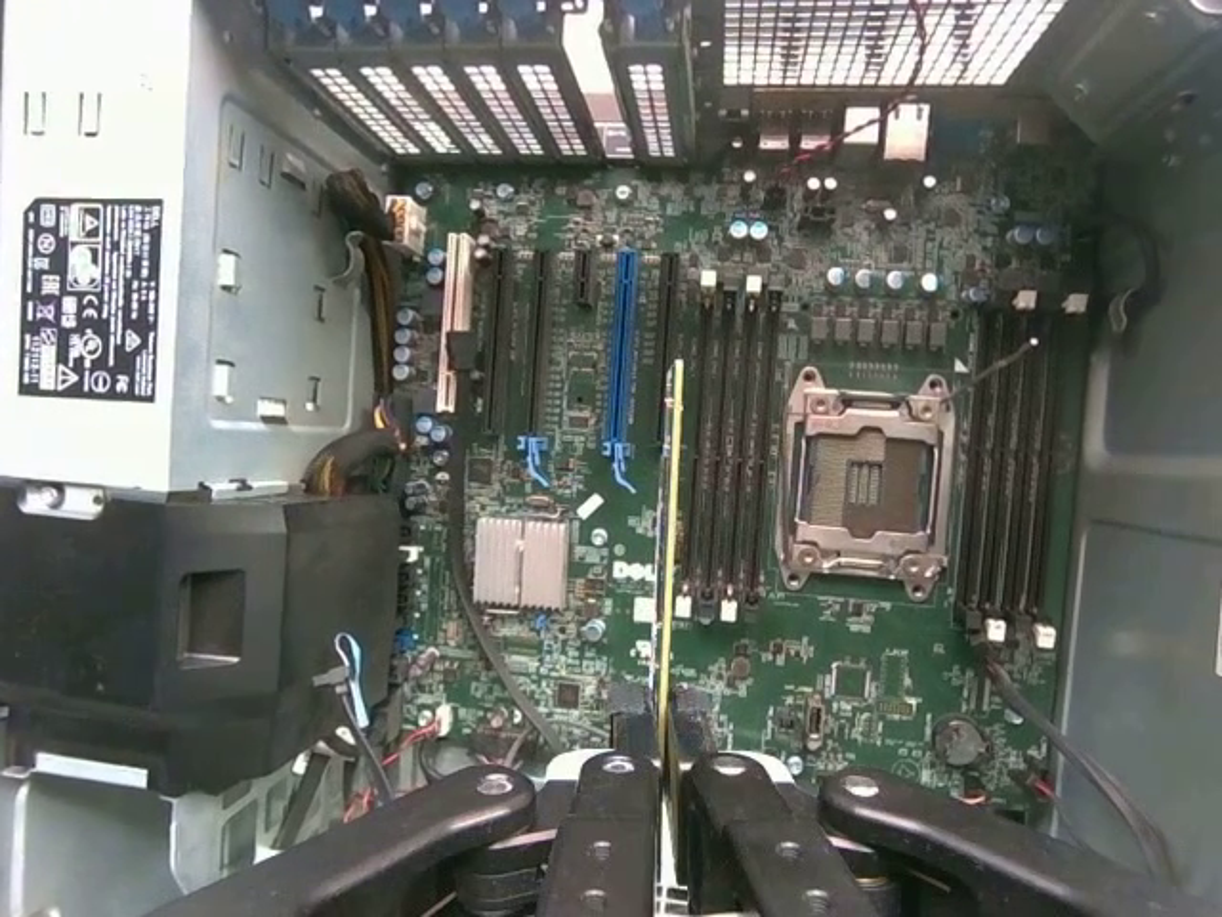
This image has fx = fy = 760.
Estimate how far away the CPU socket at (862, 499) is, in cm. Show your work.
Physical span ≈ 8.4 cm
Edges: (858, 576), (870, 393)
Apparent span = √((870 - 858)² + (576 - 393)²) = 183 px
Depth = focal length · physical span / apparent span = 760 · 8.4 / 183 = 34.9 cm
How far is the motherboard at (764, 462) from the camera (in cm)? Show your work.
Physical span ≈ 30.8 cm
Edges: (415, 456), (1074, 469)
Apparent span = √((1074 - 415)² + (469 - 456)²) = 659 px
Depth = focal length · physical span / apparent span = 760 · 30.8 / 659 = 35.5 cm
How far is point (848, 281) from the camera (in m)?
0.345
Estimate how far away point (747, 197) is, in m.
0.352
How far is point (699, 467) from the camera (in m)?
0.355
